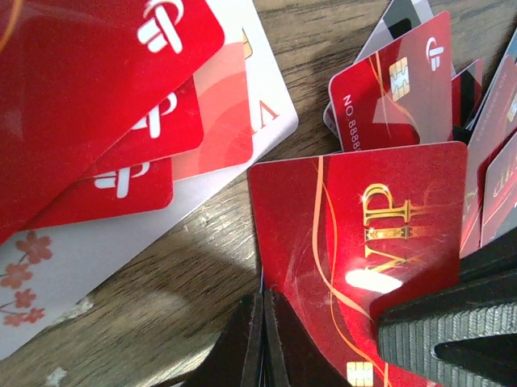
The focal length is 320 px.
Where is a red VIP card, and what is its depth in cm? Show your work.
Position in the image: (356, 226)
Endpoints: (266, 283), (458, 262)
Size in pixels = √((458 - 266)² + (283 - 262)²) = 193 px
True size ≈ 5.3 cm
Depth = focal length × true size / size in pixels = 320 × 5.3 / 193 = 8.8 cm
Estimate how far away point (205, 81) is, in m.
0.066
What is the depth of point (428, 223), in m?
0.082
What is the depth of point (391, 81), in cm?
9.1
